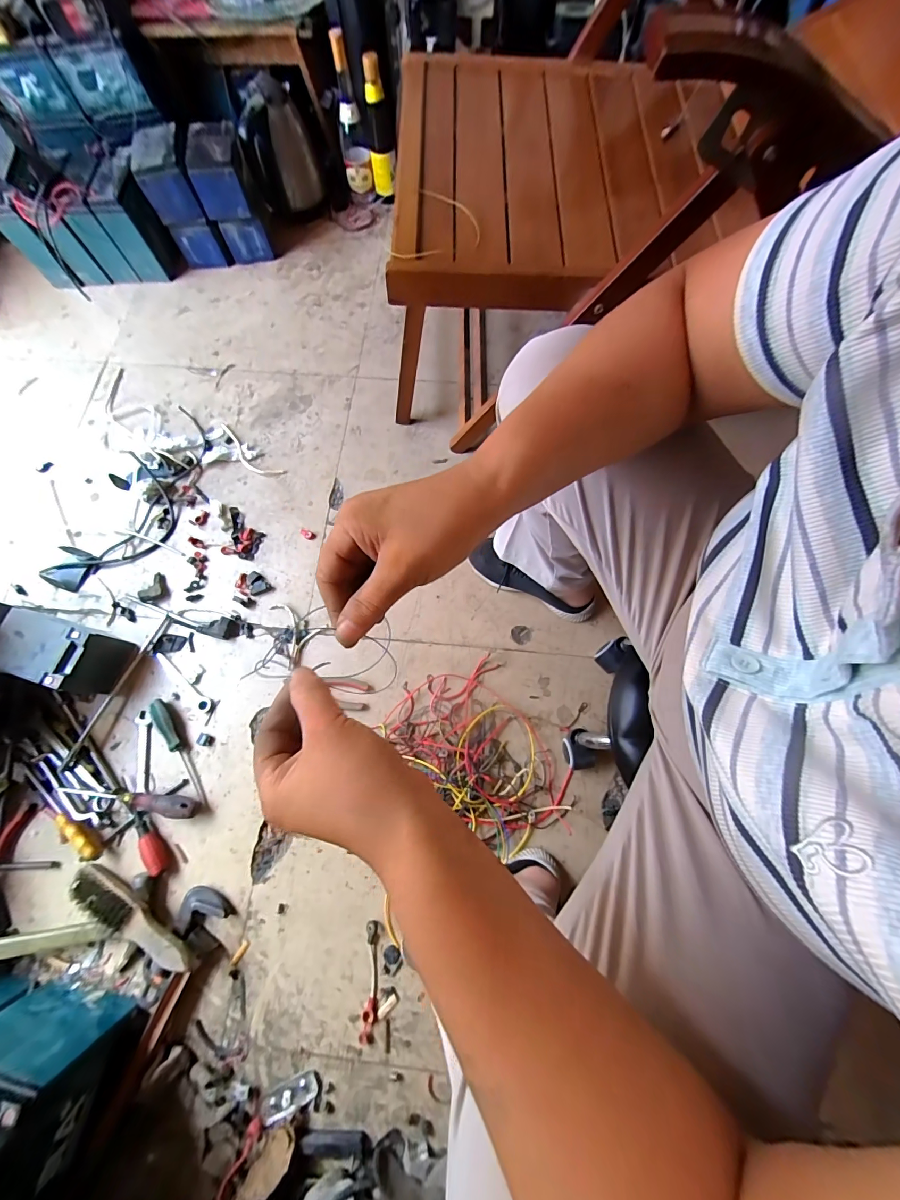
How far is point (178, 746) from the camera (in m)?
0.655
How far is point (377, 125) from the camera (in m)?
0.938
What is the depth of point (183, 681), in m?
0.703
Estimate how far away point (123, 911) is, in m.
0.560
